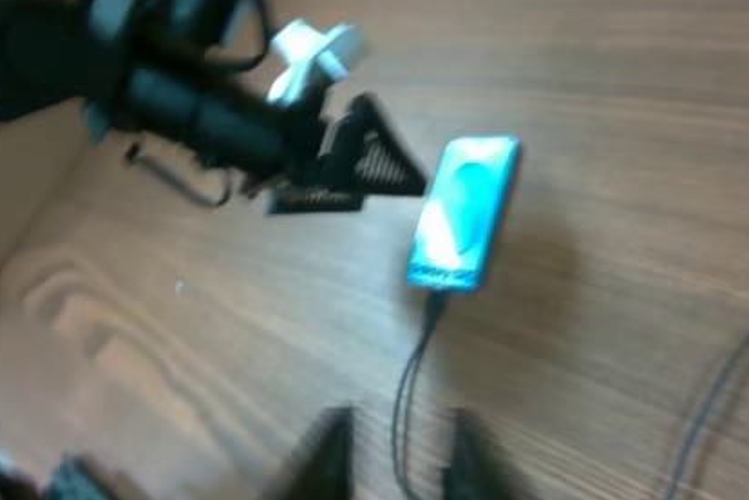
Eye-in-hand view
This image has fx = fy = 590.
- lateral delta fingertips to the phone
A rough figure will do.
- Right: 5 cm.
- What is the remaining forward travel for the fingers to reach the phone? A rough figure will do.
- 40 cm.
